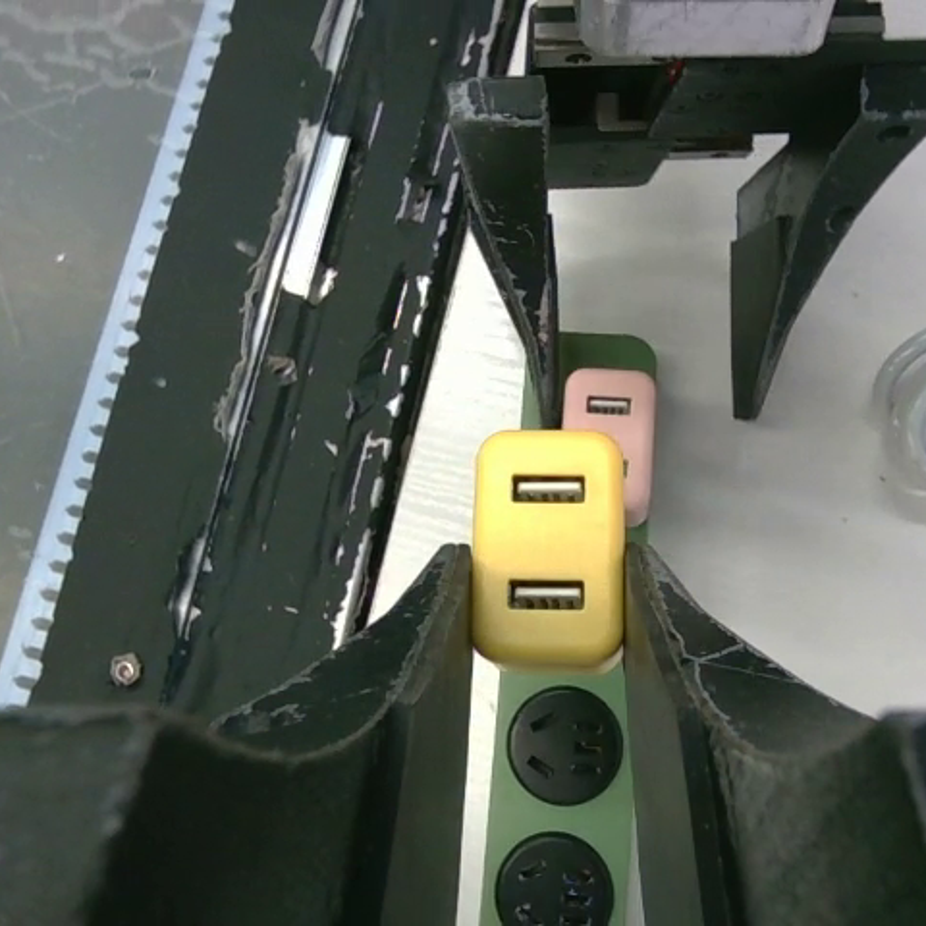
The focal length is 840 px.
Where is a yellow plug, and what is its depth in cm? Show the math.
Position in the image: (548, 548)
Endpoints: (548, 431), (548, 670)
Apparent span = 670 - 431 = 239 px
Physical span ≈ 3.9 cm
Depth = focal length · physical span / apparent span = 840 · 3.9 / 239 = 13.7 cm
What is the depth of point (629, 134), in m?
0.227
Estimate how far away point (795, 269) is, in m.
0.229
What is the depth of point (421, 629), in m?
0.101
